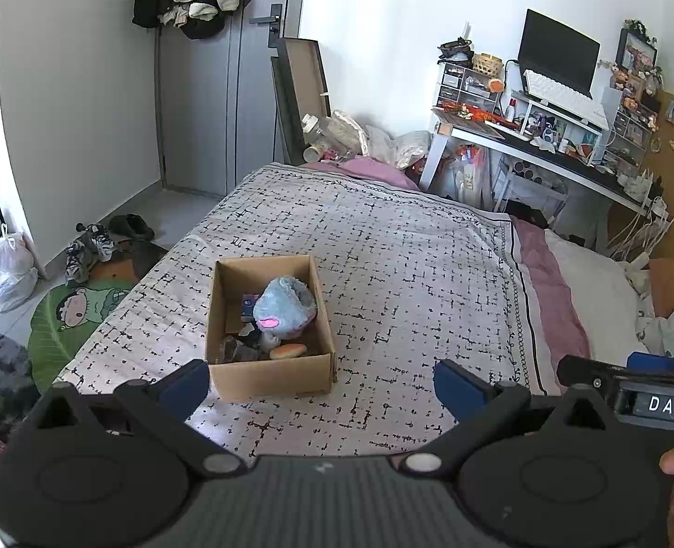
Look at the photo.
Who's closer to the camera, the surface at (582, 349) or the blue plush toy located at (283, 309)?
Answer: the blue plush toy located at (283, 309)
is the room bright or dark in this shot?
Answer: bright
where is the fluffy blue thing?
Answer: in the cardboard box
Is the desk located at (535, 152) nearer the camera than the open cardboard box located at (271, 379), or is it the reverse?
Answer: the open cardboard box
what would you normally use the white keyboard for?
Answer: typing on a computer
